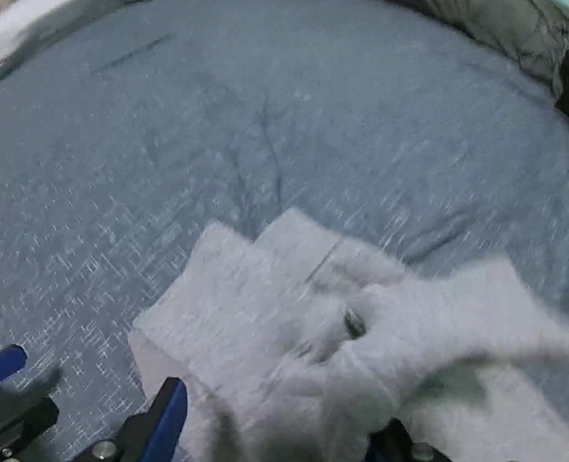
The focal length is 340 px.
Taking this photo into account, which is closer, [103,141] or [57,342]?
[57,342]

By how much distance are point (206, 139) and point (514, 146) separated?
0.364 metres

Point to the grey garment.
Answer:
[320, 363]

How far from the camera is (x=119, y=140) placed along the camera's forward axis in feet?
1.063

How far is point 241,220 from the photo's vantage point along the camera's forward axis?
26.3 cm

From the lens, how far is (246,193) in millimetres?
278

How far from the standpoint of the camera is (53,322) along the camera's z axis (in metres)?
0.212

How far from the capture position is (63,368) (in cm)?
19.4

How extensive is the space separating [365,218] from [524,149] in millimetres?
279

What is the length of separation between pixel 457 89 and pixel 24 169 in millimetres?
565

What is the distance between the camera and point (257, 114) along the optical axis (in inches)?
13.55

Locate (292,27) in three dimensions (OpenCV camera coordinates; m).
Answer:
(0.019, -0.357, 0.504)

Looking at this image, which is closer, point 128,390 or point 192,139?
point 128,390

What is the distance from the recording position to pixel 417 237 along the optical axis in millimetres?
257

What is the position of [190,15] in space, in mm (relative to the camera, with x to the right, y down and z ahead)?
(-175, -449, 562)

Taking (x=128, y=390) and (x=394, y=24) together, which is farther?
(x=394, y=24)

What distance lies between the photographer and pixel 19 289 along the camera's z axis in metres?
0.224

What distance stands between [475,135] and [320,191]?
0.741ft
